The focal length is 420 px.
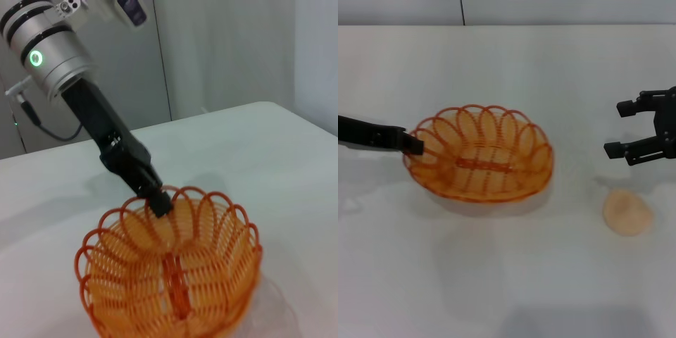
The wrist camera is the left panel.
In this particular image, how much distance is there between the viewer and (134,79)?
79.73 inches

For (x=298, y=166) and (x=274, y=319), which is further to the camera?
(x=298, y=166)

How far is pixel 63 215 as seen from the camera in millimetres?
558

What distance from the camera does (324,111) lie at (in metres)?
0.738

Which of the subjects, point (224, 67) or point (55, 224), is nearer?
point (55, 224)

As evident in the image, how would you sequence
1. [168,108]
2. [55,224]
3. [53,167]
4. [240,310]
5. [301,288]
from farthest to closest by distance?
1. [168,108]
2. [53,167]
3. [55,224]
4. [301,288]
5. [240,310]

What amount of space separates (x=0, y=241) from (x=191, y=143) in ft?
1.063

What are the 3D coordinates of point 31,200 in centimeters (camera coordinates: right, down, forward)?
(-18.8, 4.3, 60.2)

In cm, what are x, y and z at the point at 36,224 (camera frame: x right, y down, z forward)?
(-16.4, 7.0, 54.6)

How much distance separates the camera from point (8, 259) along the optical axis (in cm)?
49.1

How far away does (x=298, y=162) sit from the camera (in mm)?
611

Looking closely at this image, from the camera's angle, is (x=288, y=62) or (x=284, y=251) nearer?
(x=284, y=251)

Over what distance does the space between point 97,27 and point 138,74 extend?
27.0cm

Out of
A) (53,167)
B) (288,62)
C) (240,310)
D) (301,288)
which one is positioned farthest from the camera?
(288,62)

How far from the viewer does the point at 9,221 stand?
1.839 ft

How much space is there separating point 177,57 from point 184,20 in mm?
209

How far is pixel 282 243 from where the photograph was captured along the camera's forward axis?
0.462 meters

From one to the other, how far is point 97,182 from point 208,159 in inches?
6.64

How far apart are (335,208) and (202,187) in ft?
0.572

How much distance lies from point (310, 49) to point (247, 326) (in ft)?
1.784

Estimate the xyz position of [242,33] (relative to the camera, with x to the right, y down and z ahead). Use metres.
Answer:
(0.189, -0.349, 1.093)

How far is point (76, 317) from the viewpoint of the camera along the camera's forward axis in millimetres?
403

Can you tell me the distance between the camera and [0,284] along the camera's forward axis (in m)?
0.457
